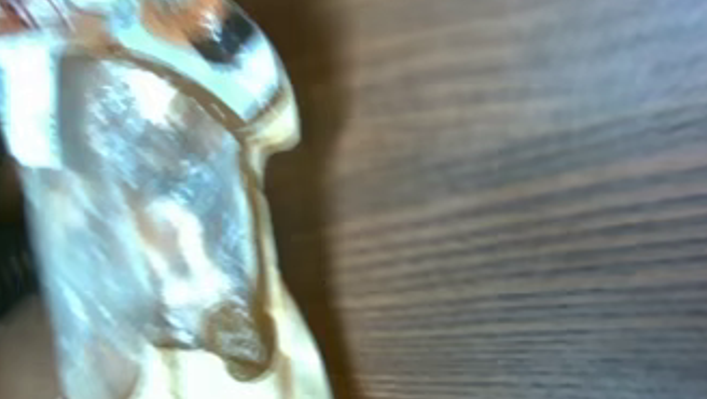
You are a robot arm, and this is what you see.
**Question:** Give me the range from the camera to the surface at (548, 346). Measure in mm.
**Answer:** roughly 171 millimetres

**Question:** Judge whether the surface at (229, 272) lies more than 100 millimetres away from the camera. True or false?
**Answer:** true

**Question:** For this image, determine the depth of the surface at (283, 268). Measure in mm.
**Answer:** roughly 208 millimetres

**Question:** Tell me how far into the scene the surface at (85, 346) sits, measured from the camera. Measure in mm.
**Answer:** roughly 230 millimetres

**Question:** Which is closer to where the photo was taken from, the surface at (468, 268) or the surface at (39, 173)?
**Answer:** the surface at (468, 268)

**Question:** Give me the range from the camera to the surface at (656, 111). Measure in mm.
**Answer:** roughly 149 millimetres

